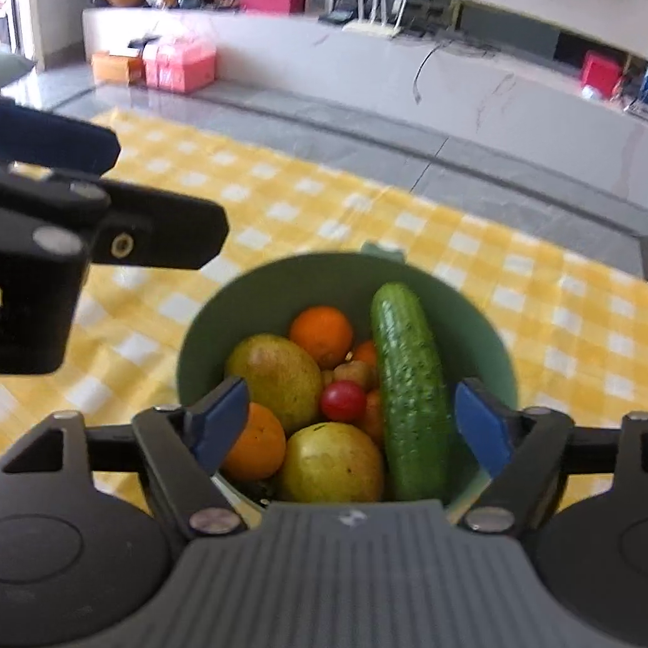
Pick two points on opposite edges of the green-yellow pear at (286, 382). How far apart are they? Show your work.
Physical size ≈ 6.3 cm
Opposite edges: (240, 342), (318, 411)
Size in pixels = sqrt((318 - 240)^2 + (411 - 342)^2) = 104 px
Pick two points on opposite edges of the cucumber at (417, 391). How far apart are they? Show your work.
Physical size ≈ 3.9 cm
Opposite edges: (380, 395), (448, 388)
Size in pixels = sqrt((448 - 380)^2 + (395 - 388)^2) = 68 px
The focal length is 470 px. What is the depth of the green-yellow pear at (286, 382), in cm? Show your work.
Depth = focal length * physical size / size in pixels = 470 * 6.3 / 104 = 28.5 cm
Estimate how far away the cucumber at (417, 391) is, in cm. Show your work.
Depth = focal length * physical size / size in pixels = 470 * 3.9 / 68 = 27.0 cm
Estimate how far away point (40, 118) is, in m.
0.118
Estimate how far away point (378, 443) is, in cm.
26.9
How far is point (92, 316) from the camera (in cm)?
35.3
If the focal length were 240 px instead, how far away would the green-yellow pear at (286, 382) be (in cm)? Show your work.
Depth = focal length * physical size / size in pixels = 240 * 6.3 / 104 = 14.5 cm
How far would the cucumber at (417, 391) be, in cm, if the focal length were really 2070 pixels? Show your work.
Depth = focal length * physical size / size in pixels = 2070 * 3.9 / 68 = 118.7 cm
